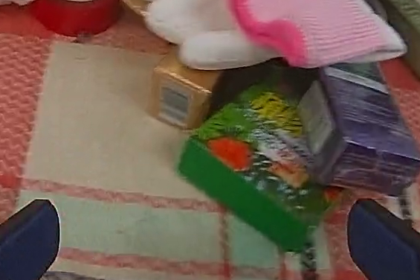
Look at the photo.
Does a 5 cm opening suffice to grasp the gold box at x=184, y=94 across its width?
Yes.
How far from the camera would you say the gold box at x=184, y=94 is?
About 22.3 cm.
